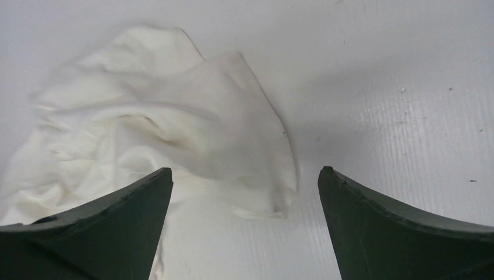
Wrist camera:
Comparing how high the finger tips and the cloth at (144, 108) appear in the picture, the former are lower.
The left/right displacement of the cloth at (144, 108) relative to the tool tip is 11.8 cm left.
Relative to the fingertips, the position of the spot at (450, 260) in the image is lower.
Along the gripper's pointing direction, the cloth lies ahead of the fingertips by 13.9 cm.
